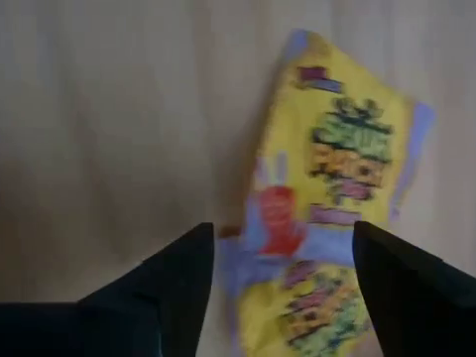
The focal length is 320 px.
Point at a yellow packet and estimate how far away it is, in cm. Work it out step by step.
Pixel: (332, 178)
Edge pixels: (307, 258), (364, 67)
Apparent span = sqrt((364 - 307)^2 + (258 - 67)^2) = 199 px
True span: about 7.8 cm
Distance = focal length * true span / apparent span = 320 * 7.8 / 199 = 12.5 cm
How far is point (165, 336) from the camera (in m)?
0.064
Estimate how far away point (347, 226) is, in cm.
13.1
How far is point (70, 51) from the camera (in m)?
0.088
